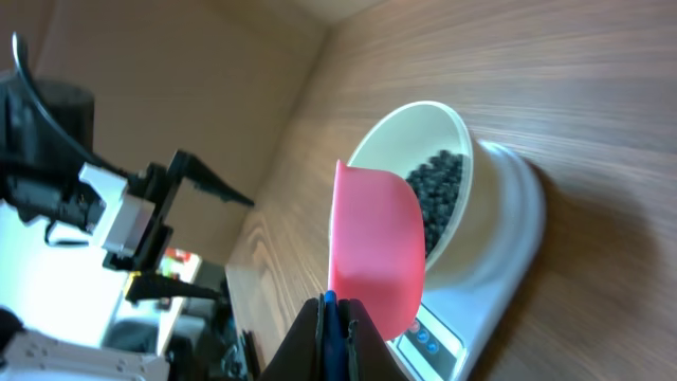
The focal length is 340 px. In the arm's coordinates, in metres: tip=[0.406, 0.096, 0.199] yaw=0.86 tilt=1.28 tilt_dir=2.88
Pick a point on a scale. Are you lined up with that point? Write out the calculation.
Scale: pixel (438, 348)
Where the gripper would land if it went straight down: (640, 377)
Gap right in the image ≈ -0.128 m
Gap up in the image ≈ 0.032 m
Image right, in the arm's axes = (cos(yaw), sin(yaw)) = (cos(0.86), sin(0.86)) = (0.652, 0.758)
Image up, in the arm's axes = (-sin(yaw), cos(yaw)) = (-0.758, 0.652)
Move = gap right * image right + gap up * image up = -0.128 * (0.652, 0.758) + 0.032 * (-0.758, 0.652) = (-0.108, -0.076) m
New position = tip + move = (0.406, 0.096) + (-0.108, -0.076) = (0.298, 0.020) m
Distance to move = sqrt((-0.108)^2 + (-0.076)^2) = 0.132 m
Lined up (within 0.02 m)? 0.132 >= 0.02, so no
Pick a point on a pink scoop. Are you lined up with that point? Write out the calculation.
Pink scoop: pixel (377, 245)
Where the gripper would land if it went straight down: (640, 377)
Gap right in the image ≈ -0.001 m
Gap up in the image ≈ 0.028 m
Image right, in the arm's axes = (cos(yaw), sin(yaw)) = (cos(0.86), sin(0.86)) = (0.652, 0.758)
Image up, in the arm's axes = (-sin(yaw), cos(yaw)) = (-0.758, 0.652)
Move = gap right * image right + gap up * image up = -0.001 * (0.652, 0.758) + 0.028 * (-0.758, 0.652) = (-0.022, 0.017) m
New position = tip + move = (0.406, 0.096) + (-0.022, 0.017) = (0.384, 0.113) m
Distance to move = sqrt((-0.022)^2 + 0.017^2) = 0.028 m
Lined up (within 0.02 m)? 0.028 >= 0.02, so no
